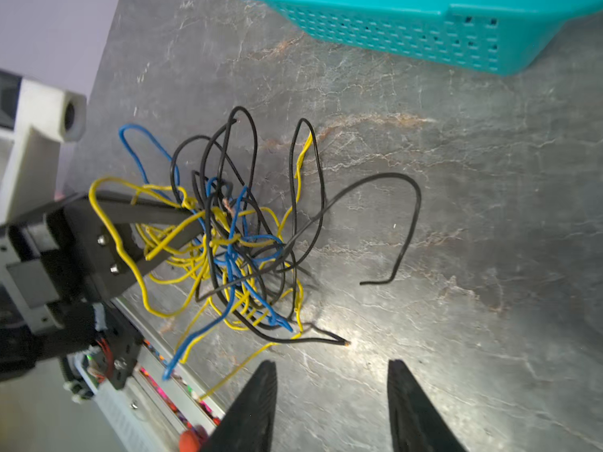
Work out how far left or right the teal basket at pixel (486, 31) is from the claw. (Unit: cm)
Right 8 cm
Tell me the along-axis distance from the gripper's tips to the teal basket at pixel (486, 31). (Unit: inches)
4 in
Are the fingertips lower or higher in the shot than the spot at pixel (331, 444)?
Higher
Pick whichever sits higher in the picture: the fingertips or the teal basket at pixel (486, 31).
The teal basket at pixel (486, 31)
